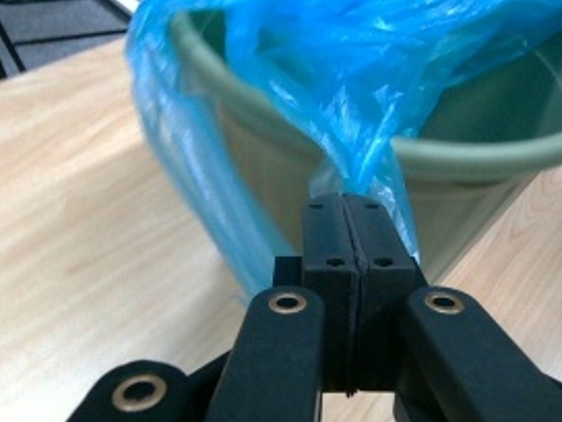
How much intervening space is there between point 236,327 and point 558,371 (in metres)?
0.231

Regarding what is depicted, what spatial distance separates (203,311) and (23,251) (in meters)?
0.145

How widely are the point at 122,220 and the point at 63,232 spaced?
4.5 cm

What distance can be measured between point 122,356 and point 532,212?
366 millimetres

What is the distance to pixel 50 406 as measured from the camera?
272 mm

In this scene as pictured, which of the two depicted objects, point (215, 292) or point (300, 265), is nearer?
point (300, 265)

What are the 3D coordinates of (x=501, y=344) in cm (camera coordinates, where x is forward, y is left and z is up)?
(6.2, -3.1, -1.9)

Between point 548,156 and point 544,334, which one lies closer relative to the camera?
point 548,156

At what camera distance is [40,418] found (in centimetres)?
26.8

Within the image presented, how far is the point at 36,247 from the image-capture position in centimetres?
34.4

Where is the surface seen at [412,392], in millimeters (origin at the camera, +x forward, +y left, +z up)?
(74, -22, -30)

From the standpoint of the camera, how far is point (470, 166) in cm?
14.8

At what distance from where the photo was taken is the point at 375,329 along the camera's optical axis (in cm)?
8.1

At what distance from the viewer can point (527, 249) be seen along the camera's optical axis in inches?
14.89

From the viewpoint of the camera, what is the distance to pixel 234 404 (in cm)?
5.3

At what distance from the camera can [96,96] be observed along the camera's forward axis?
466 millimetres

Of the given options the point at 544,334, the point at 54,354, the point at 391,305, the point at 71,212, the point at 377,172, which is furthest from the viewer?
the point at 71,212

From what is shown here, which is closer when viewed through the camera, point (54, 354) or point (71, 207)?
point (54, 354)

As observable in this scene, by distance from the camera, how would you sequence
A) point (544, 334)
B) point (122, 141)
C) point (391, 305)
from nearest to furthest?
1. point (391, 305)
2. point (544, 334)
3. point (122, 141)

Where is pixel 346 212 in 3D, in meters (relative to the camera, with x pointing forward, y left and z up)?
(0.104, -0.015, 0.000)

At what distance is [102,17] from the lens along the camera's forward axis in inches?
66.21

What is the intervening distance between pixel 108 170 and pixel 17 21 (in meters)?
1.559

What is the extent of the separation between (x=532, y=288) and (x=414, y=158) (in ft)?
0.893
